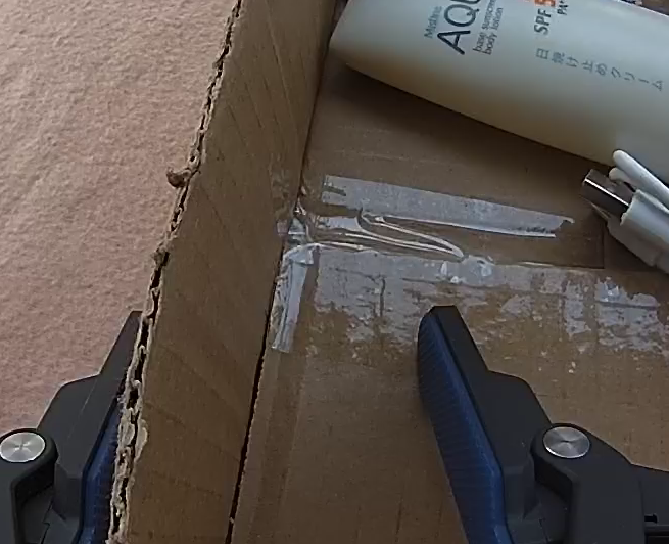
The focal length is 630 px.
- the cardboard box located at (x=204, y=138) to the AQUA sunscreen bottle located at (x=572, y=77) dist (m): 0.093
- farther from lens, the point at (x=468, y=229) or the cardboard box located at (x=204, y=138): point at (x=468, y=229)
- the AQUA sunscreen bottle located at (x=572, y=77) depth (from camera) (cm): 13.6
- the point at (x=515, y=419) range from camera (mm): 90
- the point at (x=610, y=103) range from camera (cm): 13.4
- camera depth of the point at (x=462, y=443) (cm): 9.5
